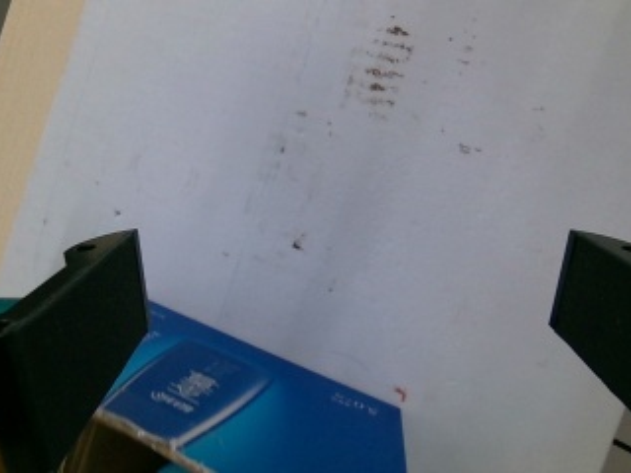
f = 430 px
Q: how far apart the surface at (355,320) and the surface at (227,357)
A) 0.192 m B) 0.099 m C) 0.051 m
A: B
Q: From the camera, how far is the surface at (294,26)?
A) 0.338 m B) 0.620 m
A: A
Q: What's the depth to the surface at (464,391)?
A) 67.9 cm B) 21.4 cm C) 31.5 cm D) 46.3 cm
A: C
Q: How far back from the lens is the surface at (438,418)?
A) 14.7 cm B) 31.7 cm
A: B
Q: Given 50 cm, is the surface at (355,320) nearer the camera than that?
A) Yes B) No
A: A
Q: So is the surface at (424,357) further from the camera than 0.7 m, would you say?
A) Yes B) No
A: B
